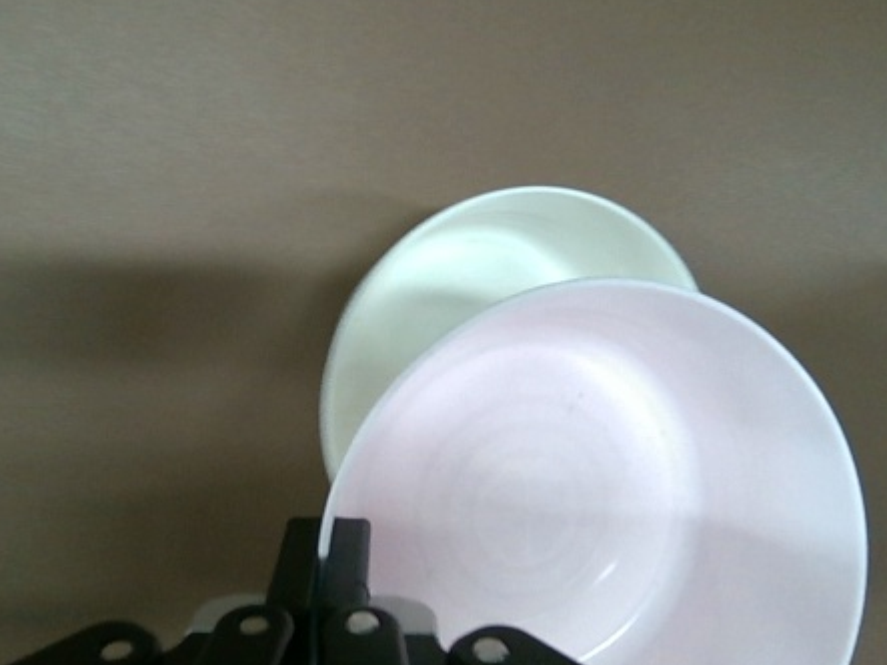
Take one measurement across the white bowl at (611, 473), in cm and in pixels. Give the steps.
True span ~ 10.8 cm
Opposite edges: (381, 399), (865, 575)
Apparent span = sqrt((865 - 381)**2 + (575 - 399)**2) = 515 px
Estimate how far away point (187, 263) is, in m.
0.233
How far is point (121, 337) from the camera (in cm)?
22.9
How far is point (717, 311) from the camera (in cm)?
15.3
